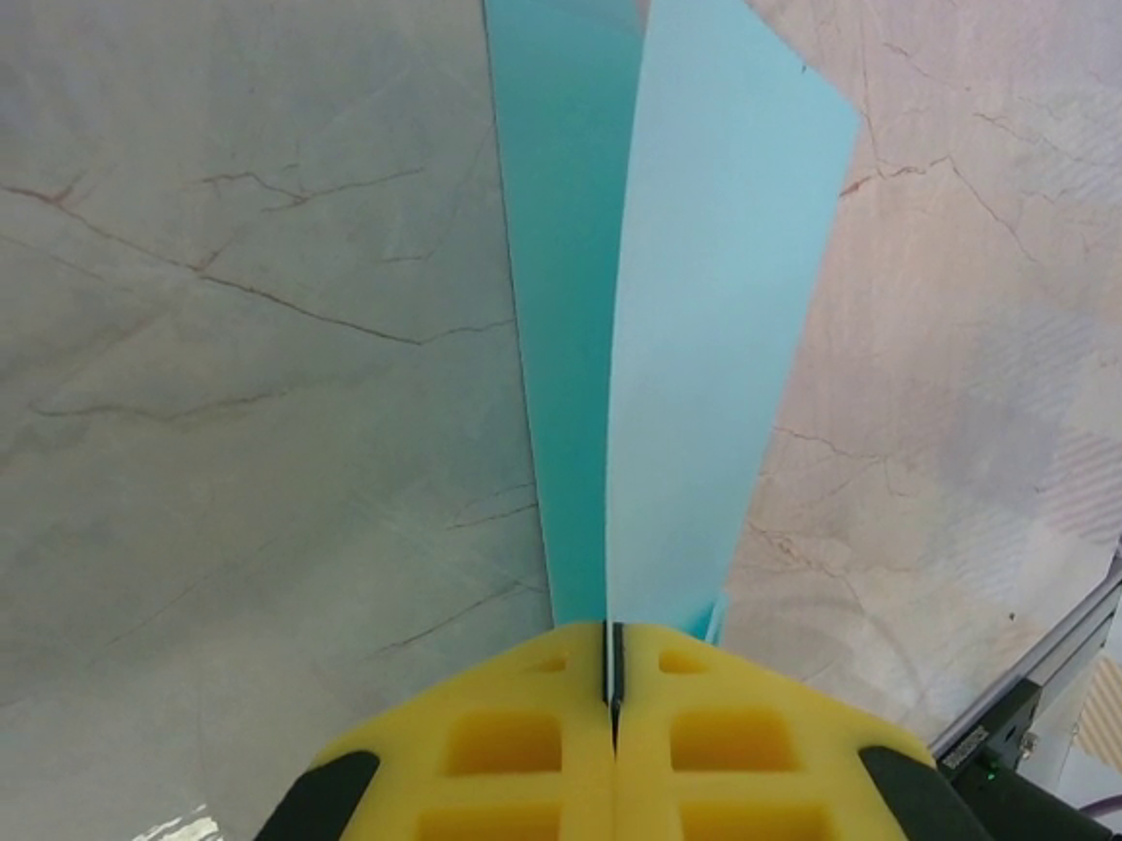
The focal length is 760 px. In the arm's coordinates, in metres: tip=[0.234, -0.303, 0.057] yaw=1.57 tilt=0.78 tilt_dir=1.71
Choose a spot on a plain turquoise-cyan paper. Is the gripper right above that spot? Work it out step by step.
Plain turquoise-cyan paper: at (562, 16)
Where the gripper would land: (434, 540)
Offset right in the image ≈ 0.028 m
Offset up in the image ≈ 0.076 m
Image right, in the arm's axes = (cos(yaw), sin(yaw)) = (cos(1.57), sin(1.57)) = (0.001, 1.000)
Image up, in the arm's axes = (-sin(yaw), cos(yaw)) = (-1.000, 0.001)
Move = offset right × image right + offset up × image up = 0.028 × (0.001, 1.000) + 0.076 × (-1.000, 0.001) = (-0.076, 0.028) m
New position = tip + move = (0.234, -0.303) + (-0.076, 0.028) = (0.158, -0.275) m
Distance to move = √((-0.076)² + 0.028²) = 0.081 m
Lined up (within 0.02 m)? 0.081 ≥ 0.02, so no
